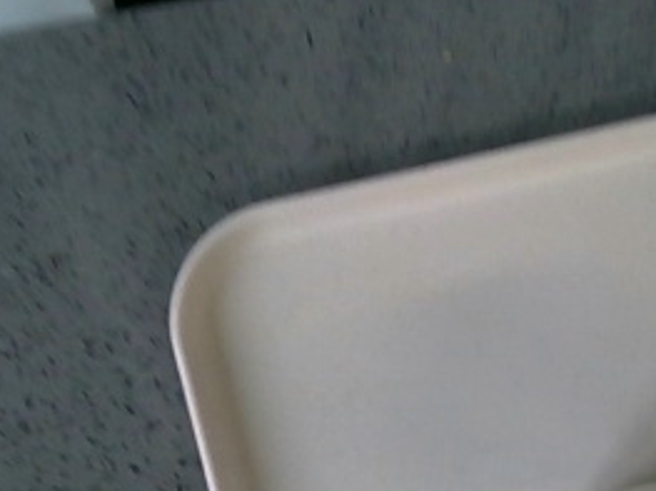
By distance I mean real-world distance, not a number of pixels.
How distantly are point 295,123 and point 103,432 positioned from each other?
0.11 meters

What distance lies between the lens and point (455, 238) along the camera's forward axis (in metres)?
0.30

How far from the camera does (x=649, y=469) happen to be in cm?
28.2

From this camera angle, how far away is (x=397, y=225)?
29.9cm

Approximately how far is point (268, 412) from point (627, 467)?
0.11 metres

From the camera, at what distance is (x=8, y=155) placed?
11.72 inches

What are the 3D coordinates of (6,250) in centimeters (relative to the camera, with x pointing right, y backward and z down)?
(-9.1, -28.9, 0.2)

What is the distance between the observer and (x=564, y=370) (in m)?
0.29

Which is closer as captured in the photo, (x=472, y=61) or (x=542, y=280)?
(x=542, y=280)

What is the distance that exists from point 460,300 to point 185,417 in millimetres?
87

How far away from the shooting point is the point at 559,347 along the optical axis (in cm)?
29.2

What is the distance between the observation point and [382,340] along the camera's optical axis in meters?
0.29

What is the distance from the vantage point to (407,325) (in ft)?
0.95

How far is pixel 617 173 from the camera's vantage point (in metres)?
0.31

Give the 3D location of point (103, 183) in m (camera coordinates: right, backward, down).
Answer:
(-0.065, -0.297, -0.017)

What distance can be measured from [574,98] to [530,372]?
91 mm

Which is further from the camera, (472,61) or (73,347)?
(472,61)

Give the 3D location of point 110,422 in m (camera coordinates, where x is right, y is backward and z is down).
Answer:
(-0.060, -0.276, 0.050)

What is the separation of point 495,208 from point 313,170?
5.6cm

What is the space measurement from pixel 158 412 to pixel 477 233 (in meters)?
0.11
